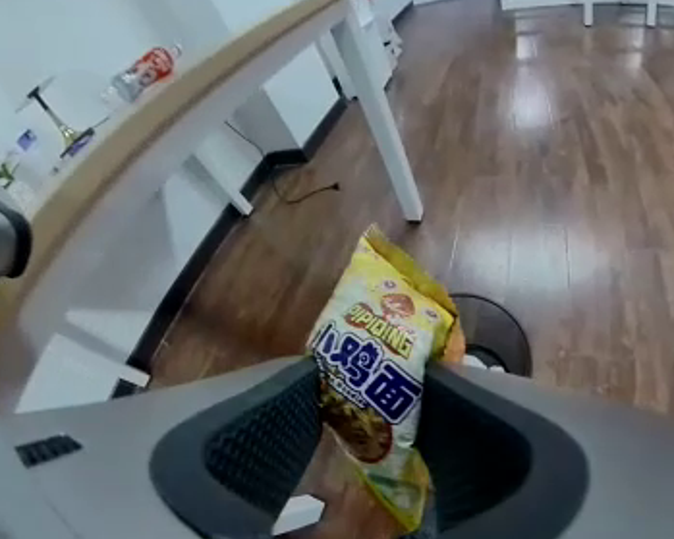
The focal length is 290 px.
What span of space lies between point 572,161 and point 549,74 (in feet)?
2.46

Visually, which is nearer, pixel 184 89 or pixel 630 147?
pixel 184 89

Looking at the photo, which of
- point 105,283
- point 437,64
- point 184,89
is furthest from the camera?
point 437,64

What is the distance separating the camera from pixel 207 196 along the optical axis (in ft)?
4.30

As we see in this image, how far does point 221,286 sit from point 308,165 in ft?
2.44

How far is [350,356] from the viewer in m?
0.11

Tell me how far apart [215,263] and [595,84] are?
204.9 centimetres

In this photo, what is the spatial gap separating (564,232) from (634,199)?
28.6 cm

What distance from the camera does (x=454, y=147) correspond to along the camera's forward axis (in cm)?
108.1

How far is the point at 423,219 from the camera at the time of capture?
96.1cm

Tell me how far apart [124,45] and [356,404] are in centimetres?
142.6

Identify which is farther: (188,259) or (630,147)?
(188,259)

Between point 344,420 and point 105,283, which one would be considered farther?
point 105,283

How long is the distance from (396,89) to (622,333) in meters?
1.70

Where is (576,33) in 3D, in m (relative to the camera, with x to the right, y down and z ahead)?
(1.597, -1.543, 1.166)

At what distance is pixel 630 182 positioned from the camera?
648 mm

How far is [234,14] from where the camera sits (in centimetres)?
92.8

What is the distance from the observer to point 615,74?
871mm

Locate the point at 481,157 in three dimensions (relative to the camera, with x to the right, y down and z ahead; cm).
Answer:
(56.2, -42.7, 98.7)

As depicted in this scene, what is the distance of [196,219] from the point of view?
1.29 meters

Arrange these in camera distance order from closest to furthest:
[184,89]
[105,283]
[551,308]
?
1. [184,89]
2. [551,308]
3. [105,283]

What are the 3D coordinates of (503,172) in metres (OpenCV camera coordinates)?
(0.600, -0.338, 0.908)

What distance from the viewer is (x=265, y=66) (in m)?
0.33
